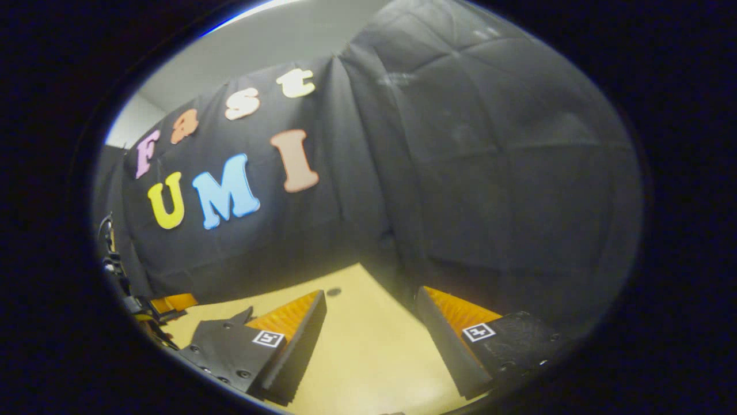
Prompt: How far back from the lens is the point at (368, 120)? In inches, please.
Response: About 29.9 inches from the camera.

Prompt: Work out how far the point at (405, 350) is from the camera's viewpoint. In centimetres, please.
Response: I'd estimate 26.3 centimetres.

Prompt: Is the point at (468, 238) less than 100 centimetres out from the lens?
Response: Yes

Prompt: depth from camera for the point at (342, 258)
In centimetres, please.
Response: Around 87.0 centimetres.

